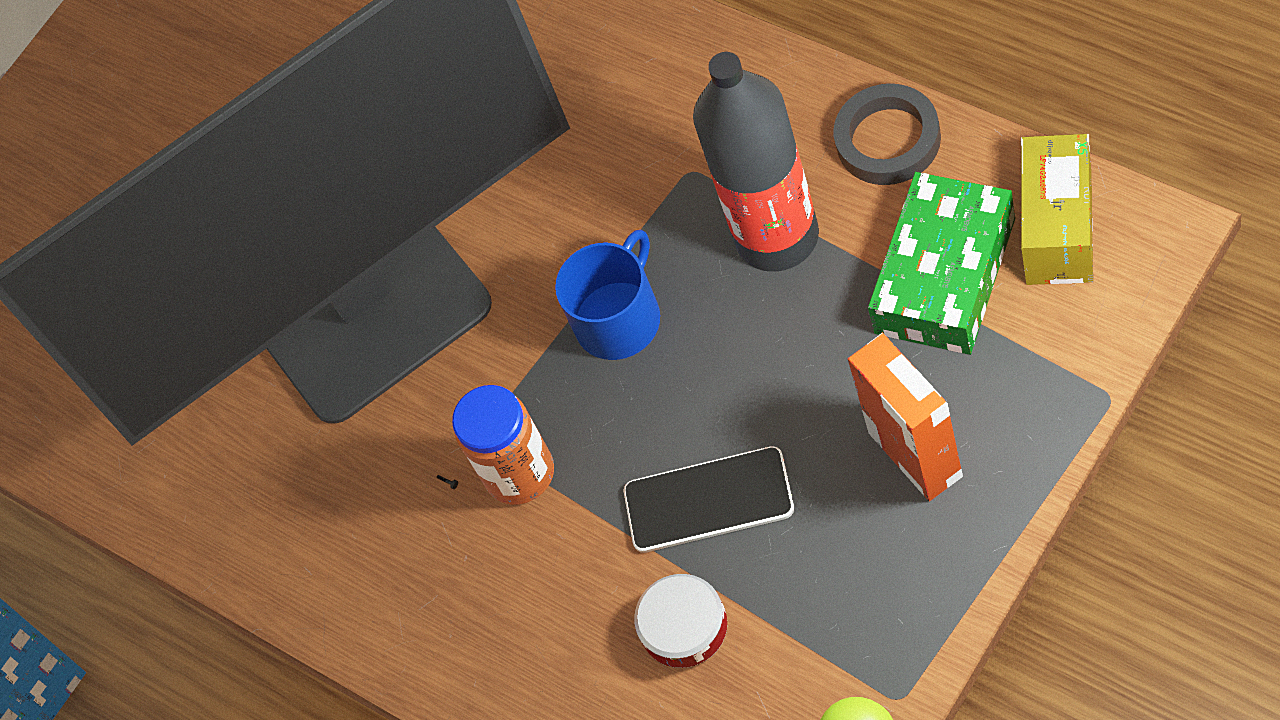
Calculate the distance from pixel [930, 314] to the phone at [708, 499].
about 28 centimetres

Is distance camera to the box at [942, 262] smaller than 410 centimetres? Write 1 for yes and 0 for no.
1

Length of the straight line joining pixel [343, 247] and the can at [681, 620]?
about 51 centimetres

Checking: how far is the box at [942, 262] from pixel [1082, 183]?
about 16 centimetres

